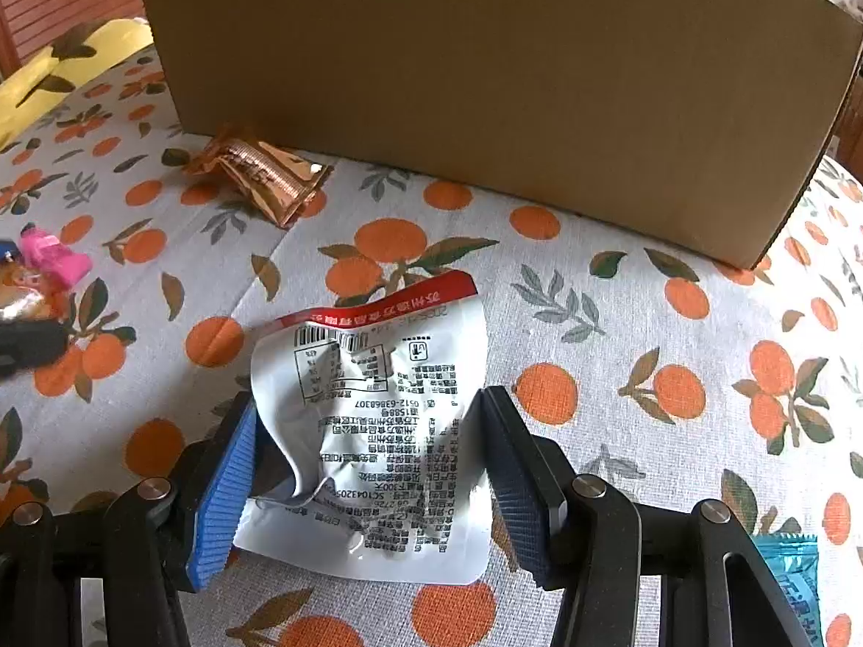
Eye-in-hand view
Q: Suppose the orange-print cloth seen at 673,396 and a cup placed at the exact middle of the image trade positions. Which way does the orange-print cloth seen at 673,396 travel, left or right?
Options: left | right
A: left
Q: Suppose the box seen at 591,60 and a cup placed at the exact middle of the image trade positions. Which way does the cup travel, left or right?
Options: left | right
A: right
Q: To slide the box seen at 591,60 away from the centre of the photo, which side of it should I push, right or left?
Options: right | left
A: left
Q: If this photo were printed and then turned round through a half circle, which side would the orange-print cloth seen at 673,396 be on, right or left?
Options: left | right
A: left
